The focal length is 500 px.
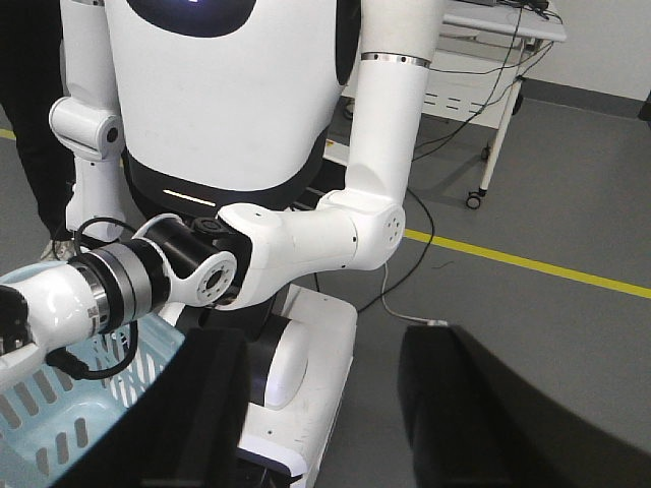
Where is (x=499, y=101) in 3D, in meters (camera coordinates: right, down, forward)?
(0.695, -0.503, 2.011)

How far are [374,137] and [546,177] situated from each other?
209.8cm

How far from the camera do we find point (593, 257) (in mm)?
1971

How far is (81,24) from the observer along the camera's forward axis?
682mm

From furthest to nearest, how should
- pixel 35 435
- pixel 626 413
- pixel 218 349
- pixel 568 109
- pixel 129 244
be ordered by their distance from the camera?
pixel 568 109
pixel 626 413
pixel 35 435
pixel 129 244
pixel 218 349

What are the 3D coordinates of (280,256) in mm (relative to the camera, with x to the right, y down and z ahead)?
(-42, 28, 465)

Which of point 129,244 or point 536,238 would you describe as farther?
point 536,238

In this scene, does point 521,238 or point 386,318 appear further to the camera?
point 521,238

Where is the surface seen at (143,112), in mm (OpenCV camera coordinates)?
(-224, -141, 619)

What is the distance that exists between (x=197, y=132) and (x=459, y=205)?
5.704 feet

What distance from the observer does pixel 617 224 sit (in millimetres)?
2163

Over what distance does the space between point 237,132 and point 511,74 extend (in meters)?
1.648

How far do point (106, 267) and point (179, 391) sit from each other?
282 mm

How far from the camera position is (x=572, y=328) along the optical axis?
166.5 cm

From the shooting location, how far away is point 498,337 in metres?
1.614

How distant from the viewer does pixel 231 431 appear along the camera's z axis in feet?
0.319

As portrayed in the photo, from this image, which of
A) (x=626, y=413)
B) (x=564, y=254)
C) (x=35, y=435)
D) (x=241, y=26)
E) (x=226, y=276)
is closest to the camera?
(x=226, y=276)

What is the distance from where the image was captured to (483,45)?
6.623 feet

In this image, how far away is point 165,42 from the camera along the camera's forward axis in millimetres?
555

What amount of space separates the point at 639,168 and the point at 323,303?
213.6 cm

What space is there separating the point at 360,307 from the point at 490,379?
62.36 inches

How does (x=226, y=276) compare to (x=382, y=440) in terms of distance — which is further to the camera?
(x=382, y=440)

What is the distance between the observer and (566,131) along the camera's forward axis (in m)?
2.845
